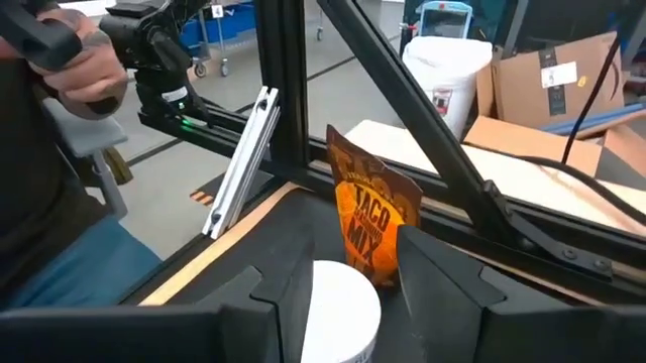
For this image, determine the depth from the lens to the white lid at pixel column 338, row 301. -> approximately 4.9 inches
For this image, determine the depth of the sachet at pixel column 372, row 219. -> approximately 8.5 inches
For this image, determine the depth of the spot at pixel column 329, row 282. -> approximately 5.2 inches
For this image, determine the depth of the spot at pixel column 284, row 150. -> approximately 14.0 inches
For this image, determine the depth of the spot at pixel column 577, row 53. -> approximately 68.5 inches
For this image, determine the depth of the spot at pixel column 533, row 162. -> approximately 15.8 inches
